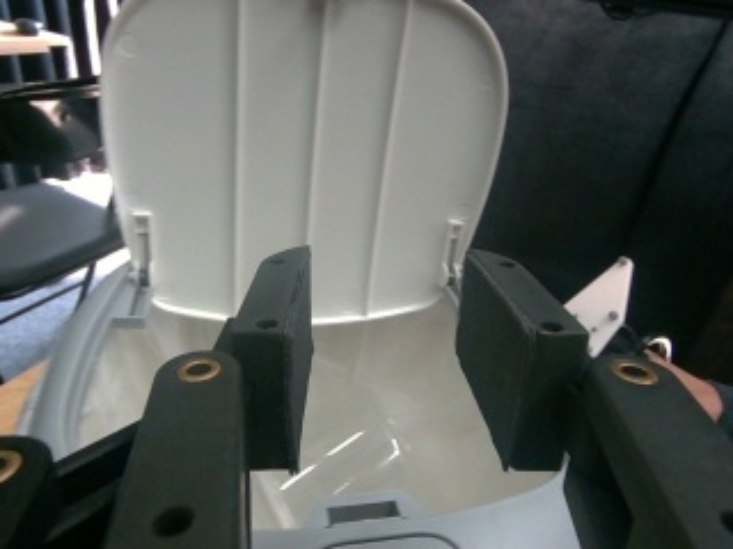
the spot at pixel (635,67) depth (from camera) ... 112 cm
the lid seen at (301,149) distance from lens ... 21 cm
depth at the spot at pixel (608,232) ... 127 cm
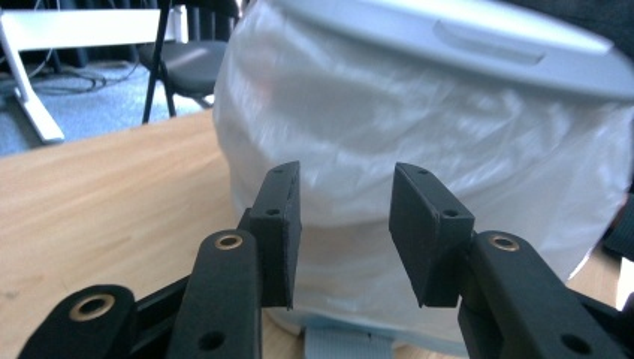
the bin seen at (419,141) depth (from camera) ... 12 cm
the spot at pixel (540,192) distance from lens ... 14 cm
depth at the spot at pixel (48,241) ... 30 cm
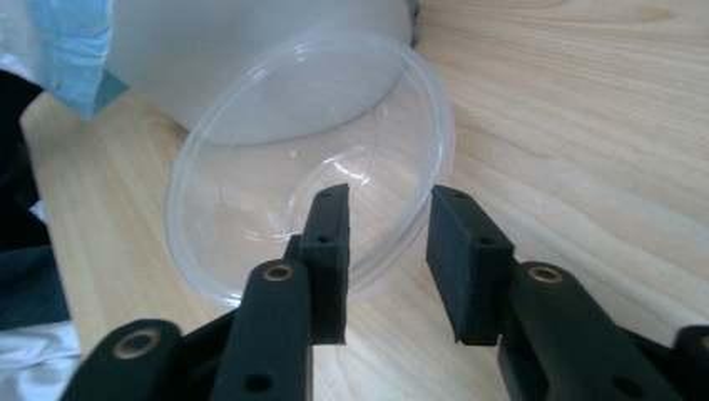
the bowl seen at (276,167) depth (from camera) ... 22 cm
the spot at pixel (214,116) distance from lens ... 21 cm
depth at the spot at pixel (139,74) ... 20 cm
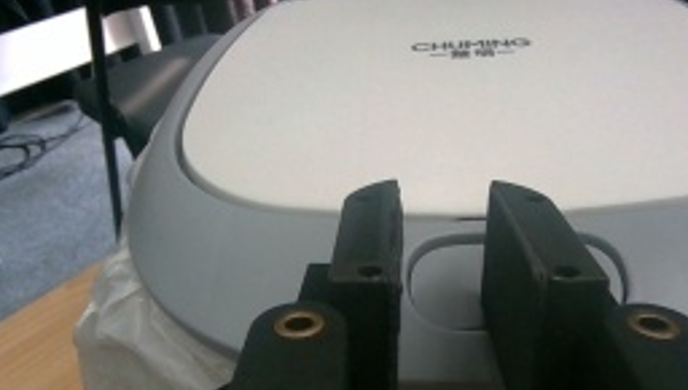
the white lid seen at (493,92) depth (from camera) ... 16 cm
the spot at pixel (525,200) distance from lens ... 9 cm
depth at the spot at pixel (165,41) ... 203 cm
